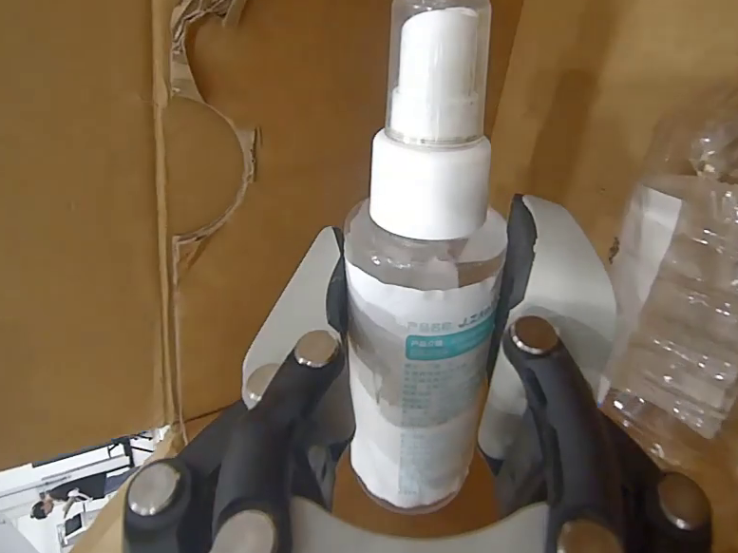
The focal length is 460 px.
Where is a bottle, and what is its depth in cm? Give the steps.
Position in the image: (426, 243)
Endpoints: (344, 246), (503, 253)
Size in pixels = sqrt((503 - 344)**2 + (253 - 246)**2) = 159 px
Real size ~ 3.4 cm
Depth = focal length * real size / size in pixels = 460 * 3.4 / 159 = 9.8 cm
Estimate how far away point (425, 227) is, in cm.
9.2
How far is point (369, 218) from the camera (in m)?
0.102
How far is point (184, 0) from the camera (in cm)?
13.0
